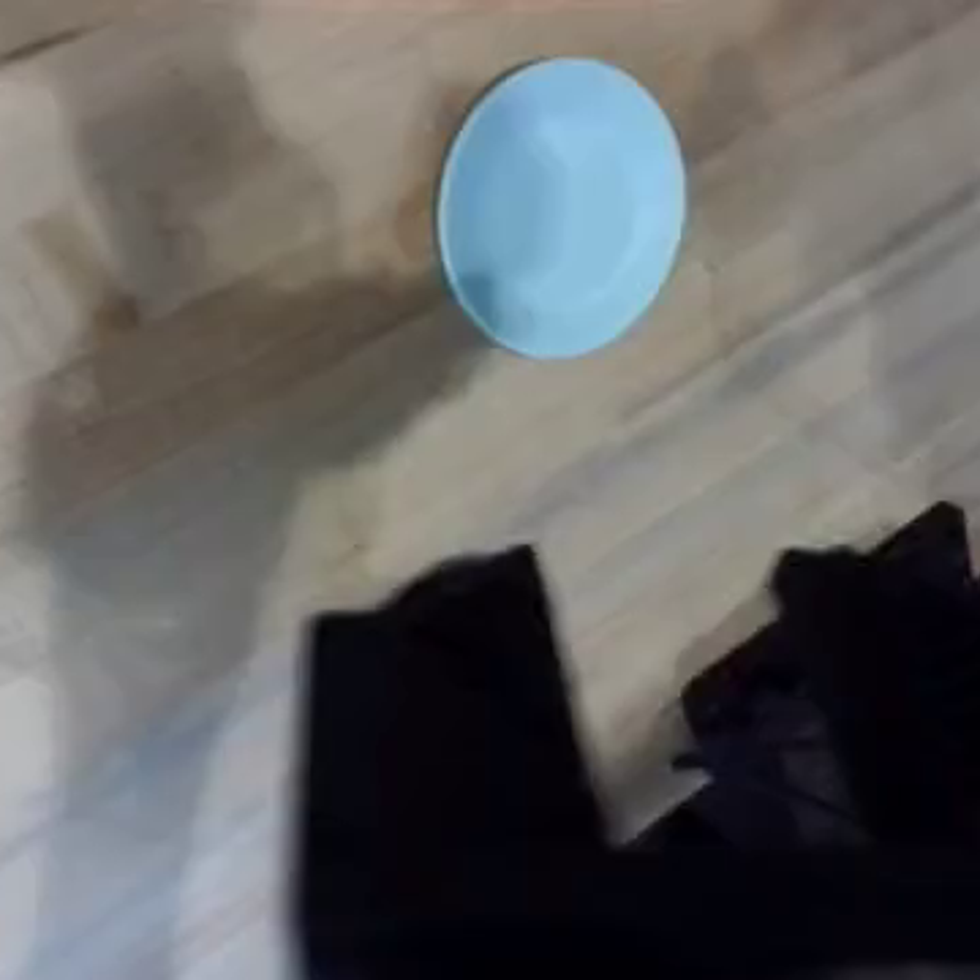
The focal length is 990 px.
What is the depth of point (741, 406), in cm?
47.5
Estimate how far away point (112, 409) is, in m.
0.348
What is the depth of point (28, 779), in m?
0.374
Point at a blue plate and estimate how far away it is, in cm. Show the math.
Pixel: (564, 186)
Opposite edges: (560, 61), (560, 357)
Size in pixels = 357 - 61 = 296 px
True size: about 11.3 cm
Depth = focal length * true size / size in pixels = 990 * 11.3 / 296 = 37.8 cm
